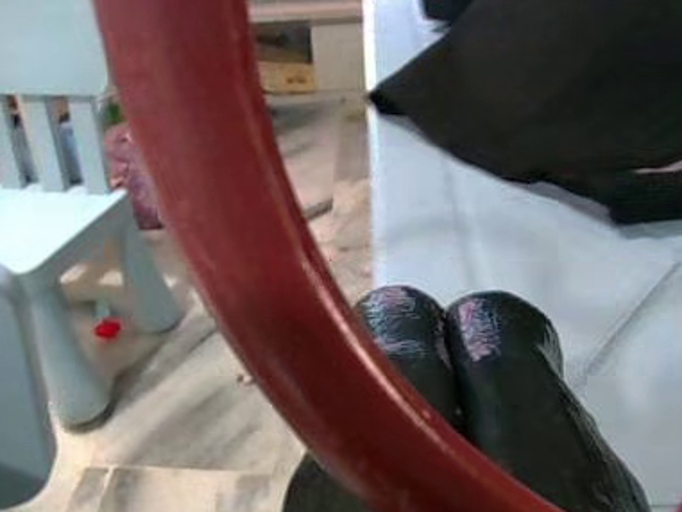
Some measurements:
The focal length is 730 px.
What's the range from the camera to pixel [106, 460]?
1159 mm.
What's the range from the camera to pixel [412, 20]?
460 mm.
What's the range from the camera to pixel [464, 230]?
255 mm.
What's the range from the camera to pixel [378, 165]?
301 mm.
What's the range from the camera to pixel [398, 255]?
247 mm.
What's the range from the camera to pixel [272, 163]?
57 mm.
